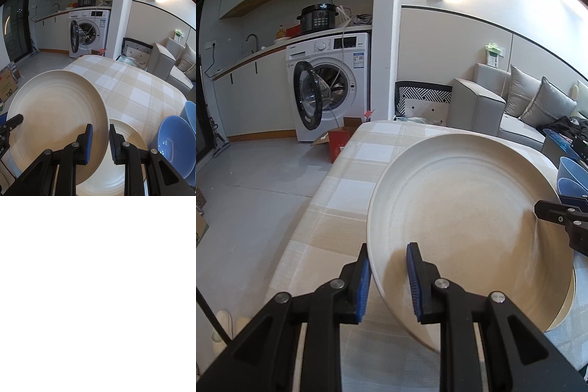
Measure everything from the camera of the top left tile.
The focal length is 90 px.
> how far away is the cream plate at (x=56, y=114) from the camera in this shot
5.7 inches
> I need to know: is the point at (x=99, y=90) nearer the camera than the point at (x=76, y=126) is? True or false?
false
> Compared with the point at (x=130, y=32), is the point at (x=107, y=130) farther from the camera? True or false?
false
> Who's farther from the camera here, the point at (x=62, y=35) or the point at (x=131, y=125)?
the point at (x=62, y=35)
